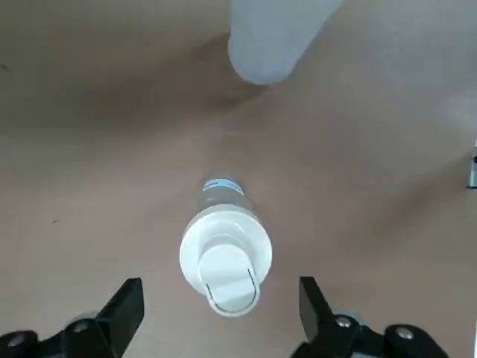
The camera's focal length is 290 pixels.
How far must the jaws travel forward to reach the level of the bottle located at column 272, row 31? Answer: 9.2 centimetres.
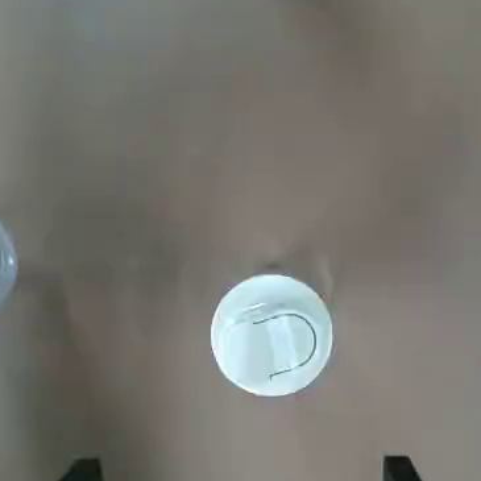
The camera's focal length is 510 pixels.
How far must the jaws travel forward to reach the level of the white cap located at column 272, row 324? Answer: 6.5 centimetres.
